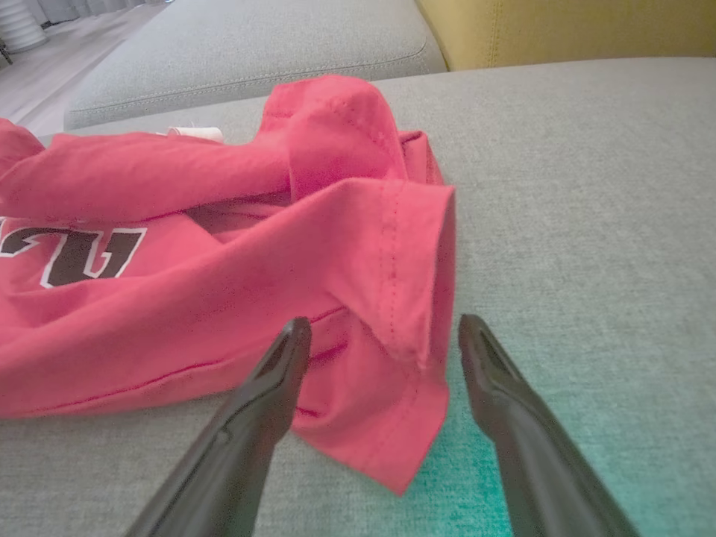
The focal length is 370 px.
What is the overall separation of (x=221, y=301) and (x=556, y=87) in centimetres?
28.1

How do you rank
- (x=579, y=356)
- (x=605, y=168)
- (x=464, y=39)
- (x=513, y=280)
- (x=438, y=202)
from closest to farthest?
(x=438, y=202) → (x=579, y=356) → (x=513, y=280) → (x=605, y=168) → (x=464, y=39)

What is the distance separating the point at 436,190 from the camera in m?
0.100

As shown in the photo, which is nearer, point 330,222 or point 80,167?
point 330,222

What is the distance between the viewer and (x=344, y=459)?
0.103m

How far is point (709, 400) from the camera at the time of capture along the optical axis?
0.105m

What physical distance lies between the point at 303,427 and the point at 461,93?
26.1 cm

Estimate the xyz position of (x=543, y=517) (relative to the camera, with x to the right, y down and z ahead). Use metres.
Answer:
(0.031, 0.041, 0.056)

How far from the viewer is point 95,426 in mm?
129

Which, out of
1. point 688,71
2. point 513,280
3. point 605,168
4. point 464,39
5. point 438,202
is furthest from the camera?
point 464,39

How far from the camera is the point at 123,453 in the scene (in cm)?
12.1

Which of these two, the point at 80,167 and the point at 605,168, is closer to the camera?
the point at 80,167

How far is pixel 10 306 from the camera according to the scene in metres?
0.157

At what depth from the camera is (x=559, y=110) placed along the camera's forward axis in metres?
0.239

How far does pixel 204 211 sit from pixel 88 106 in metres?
0.497

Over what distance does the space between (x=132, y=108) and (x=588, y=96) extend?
0.535m

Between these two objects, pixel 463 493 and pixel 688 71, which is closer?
pixel 463 493

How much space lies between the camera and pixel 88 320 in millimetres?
115

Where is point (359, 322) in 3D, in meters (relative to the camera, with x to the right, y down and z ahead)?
(0.001, 0.017, 0.113)

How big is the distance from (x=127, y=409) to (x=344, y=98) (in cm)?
14.2

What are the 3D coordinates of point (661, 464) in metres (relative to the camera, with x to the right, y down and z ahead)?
(0.089, 0.057, 0.097)

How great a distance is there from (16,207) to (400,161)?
16.4 centimetres

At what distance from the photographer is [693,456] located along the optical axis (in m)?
0.097
